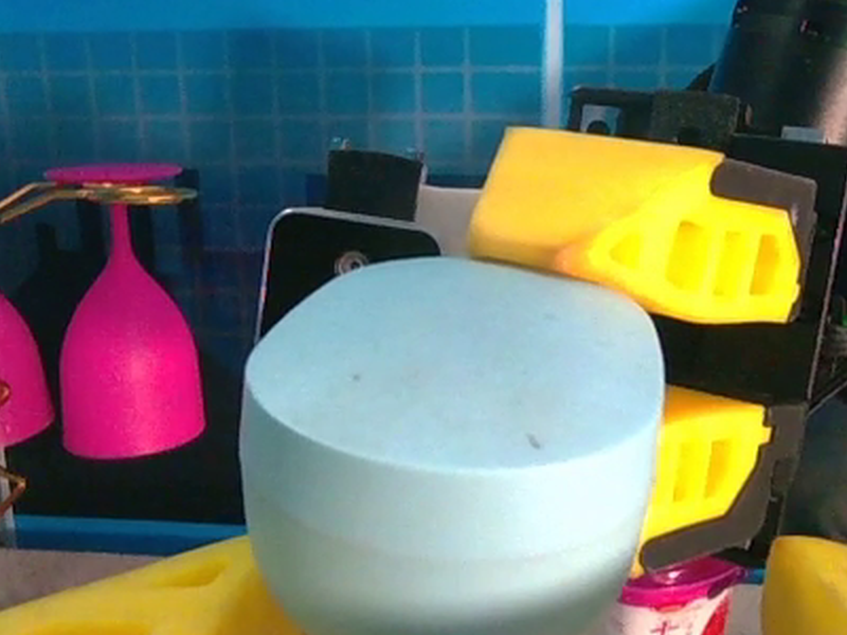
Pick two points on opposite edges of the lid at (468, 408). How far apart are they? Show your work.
Actual size ≈ 3.6 cm
Opposite edges: (246, 385), (657, 429)
Apparent size = √((657 − 246)² + (429 − 385)²) = 413 px
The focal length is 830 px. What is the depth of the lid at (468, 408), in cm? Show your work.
Depth = focal length × actual size / apparent size = 830 × 3.6 / 413 = 7.2 cm
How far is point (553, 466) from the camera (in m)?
0.065
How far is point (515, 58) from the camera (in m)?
0.613
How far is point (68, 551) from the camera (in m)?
0.685
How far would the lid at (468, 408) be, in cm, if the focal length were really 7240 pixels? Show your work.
Depth = focal length × actual size / apparent size = 7240 × 3.6 / 413 = 63.1 cm
